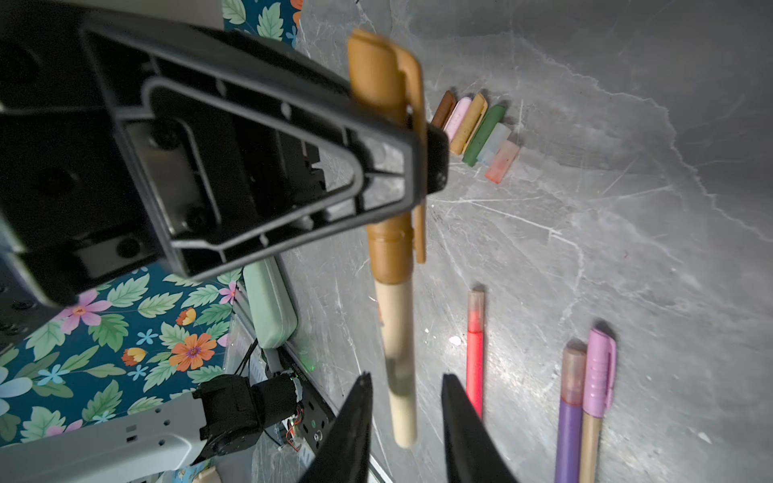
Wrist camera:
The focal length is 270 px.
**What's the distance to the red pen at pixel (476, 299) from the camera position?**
260 millimetres

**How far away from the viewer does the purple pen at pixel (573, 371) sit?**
207 millimetres

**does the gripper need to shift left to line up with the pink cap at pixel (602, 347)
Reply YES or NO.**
NO

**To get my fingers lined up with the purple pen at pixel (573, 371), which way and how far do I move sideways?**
Right by 130 millimetres

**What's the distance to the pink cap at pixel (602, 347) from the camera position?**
197 millimetres

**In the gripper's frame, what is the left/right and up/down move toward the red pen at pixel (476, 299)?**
Right by 72 millimetres, then down by 83 millimetres

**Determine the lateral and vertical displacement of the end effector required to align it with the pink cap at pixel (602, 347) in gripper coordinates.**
Right by 145 millimetres, then down by 71 millimetres

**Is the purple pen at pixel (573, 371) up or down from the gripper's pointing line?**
Down

